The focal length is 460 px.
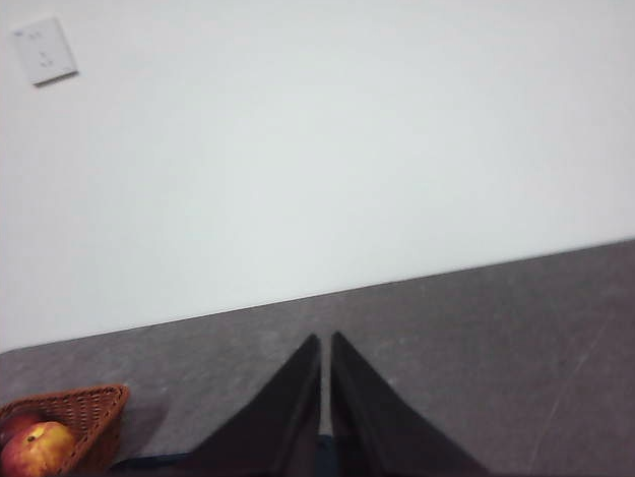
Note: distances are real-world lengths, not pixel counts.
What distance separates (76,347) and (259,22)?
26.35 inches

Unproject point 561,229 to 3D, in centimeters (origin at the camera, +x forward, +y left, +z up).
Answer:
(72.6, -38.7, 1.5)

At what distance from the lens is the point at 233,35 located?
695mm

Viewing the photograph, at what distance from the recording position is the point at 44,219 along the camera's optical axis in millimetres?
839

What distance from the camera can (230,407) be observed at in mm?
576

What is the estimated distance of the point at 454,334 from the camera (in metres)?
0.599

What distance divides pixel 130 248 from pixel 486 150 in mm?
631

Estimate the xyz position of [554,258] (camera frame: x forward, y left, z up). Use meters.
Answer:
(0.727, -0.376, -0.032)

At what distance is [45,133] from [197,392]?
51.3cm

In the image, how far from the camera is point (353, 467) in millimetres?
88

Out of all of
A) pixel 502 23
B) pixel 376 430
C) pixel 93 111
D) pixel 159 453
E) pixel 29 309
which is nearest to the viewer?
pixel 376 430

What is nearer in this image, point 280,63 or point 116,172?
point 280,63

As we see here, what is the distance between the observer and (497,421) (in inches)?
17.39

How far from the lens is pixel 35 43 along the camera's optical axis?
735 mm

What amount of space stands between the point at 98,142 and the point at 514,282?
27.90 inches

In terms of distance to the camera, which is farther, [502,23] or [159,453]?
[502,23]

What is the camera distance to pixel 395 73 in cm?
68.3

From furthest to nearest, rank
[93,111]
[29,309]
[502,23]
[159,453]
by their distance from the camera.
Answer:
1. [29,309]
2. [93,111]
3. [502,23]
4. [159,453]

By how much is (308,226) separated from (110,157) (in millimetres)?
355

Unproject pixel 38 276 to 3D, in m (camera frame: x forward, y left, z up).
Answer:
(0.879, 0.529, -0.071)

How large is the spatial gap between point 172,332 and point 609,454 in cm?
68.0

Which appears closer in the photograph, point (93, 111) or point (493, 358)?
point (493, 358)

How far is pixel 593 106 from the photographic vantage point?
26.05 inches
